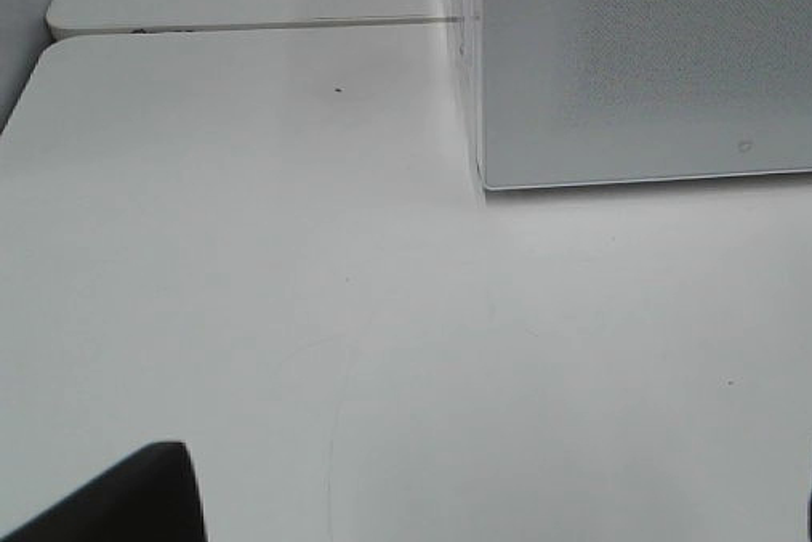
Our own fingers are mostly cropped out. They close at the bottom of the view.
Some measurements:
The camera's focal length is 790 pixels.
(1) teleop check: sideways distance from claw to the microwave located at (737, 61)?
Solution: Right 14.6 centimetres
(2) How much should the hand move up or down, in its own frame, to line up with the microwave located at (737, 61)?
Solution: Up 4.4 centimetres
(3) What's the remaining forward stroke to the microwave located at (737, 61)?
Solution: 40.7 centimetres
